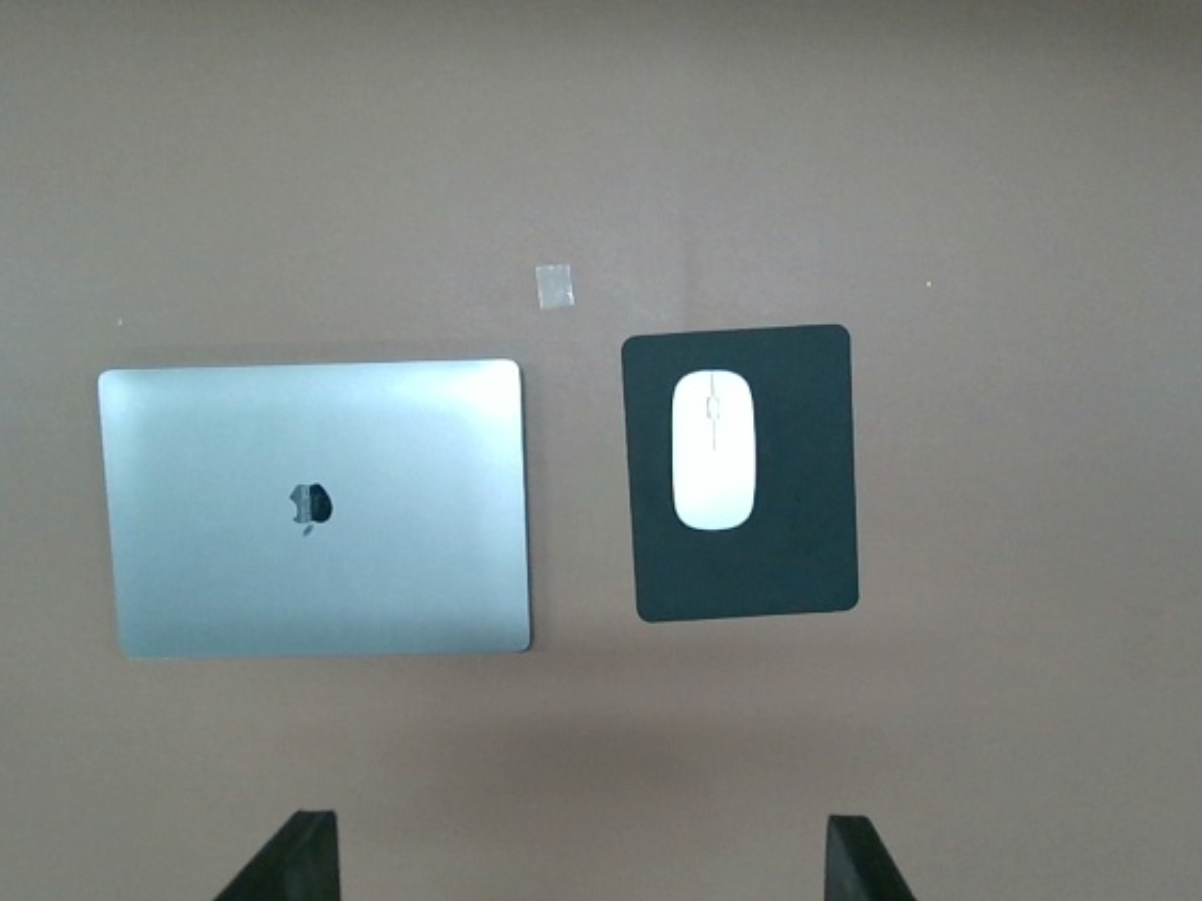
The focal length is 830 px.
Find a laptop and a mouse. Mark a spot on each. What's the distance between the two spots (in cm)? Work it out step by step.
Laptop: at (304, 511), depth: about 59.2 cm
Mouse: at (712, 400), depth: about 59.3 cm
Difference in the image plane: about 30.3 cm
Depth difference = 59.3 - 59.2 = 0.1 cm
Straight-line distance = sqrt(difference in the image plane^2 + depth difference^2) = sqrt(30.3^2 + 0.1^2) = 30.3 cm
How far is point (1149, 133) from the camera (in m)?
0.574
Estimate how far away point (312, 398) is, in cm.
58.4
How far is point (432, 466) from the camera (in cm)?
58.8
